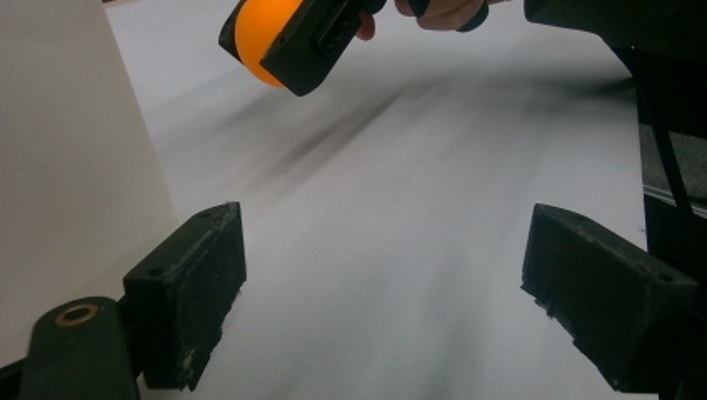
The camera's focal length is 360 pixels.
From where the picture was taken, the spot at (344, 379) is about 12.1 cm away.
Along the camera's viewing axis, the spot at (457, 265) is 15.8 cm out.
The camera is separated from the spot at (394, 225) by 17.4 cm.
The range from the camera to the spot at (549, 15) is 25.4 cm.
Depth-wise, of the spot at (155, 82) and the spot at (664, 365), the nearer is the spot at (664, 365).
The camera is separated from the spot at (579, 125) by 25.0 cm.
